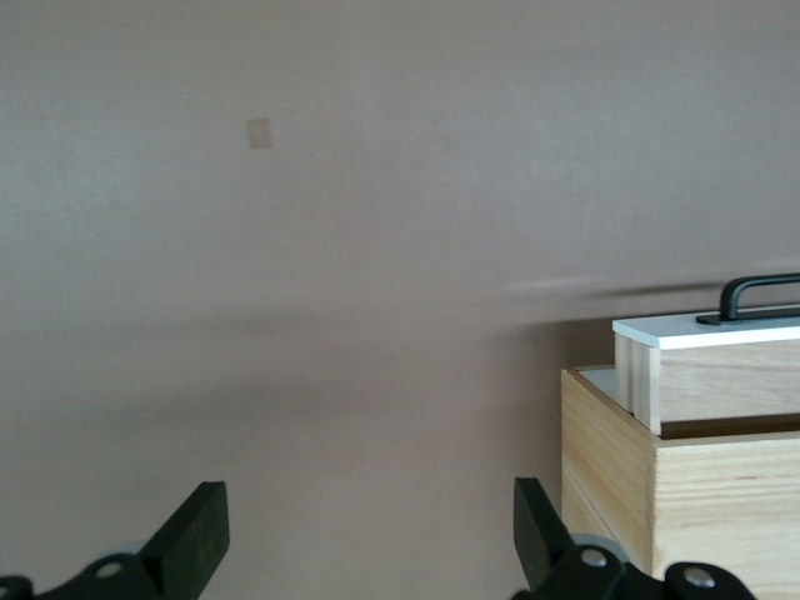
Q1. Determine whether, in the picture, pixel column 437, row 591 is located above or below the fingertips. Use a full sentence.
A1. Pixel column 437, row 591 appears below the fingertips in the picture.

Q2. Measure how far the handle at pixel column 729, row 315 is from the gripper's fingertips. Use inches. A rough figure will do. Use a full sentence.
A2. The Euclidean distance from the gripper fingertips to the handle at pixel column 729, row 315 is 14 in.

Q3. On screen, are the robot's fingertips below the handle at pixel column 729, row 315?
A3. Yes.

